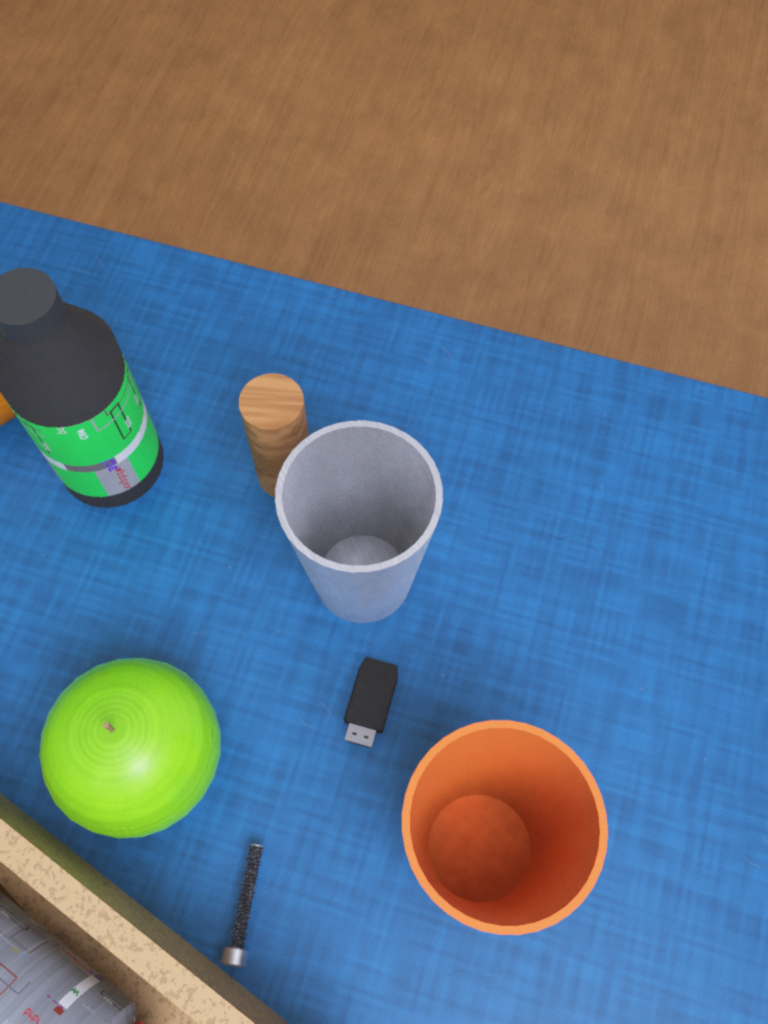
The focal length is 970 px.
the cup seen at column 359, row 514 est. width = 3 inches
farther item, the cup seen at column 359, row 514 vs the bottle seen at column 75, row 393 = the cup
range to the cylinder seen at column 272, row 424 = 19 inches
